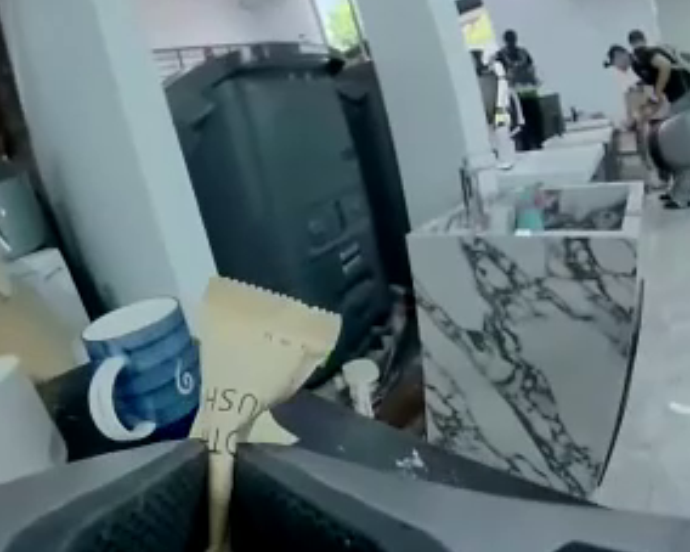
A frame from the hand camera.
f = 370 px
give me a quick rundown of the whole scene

A gripper is in the foreground with a tan paper packet between its dark jaws, next to a mug. Behind that are a large dark plastic bin, pale columns and a sink unit with a marble pattern. A few people are in the background on the right.

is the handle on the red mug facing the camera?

The mug isn't red, it's blue with a white handle, and the handle is on its left side toward the camera.

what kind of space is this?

Indoor room with a marble-look sink counter

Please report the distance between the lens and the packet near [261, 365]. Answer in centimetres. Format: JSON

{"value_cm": 11.2}

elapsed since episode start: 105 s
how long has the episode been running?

It has been running for 105 s.

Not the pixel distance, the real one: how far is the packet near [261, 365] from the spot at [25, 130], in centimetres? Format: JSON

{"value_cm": 257.2}

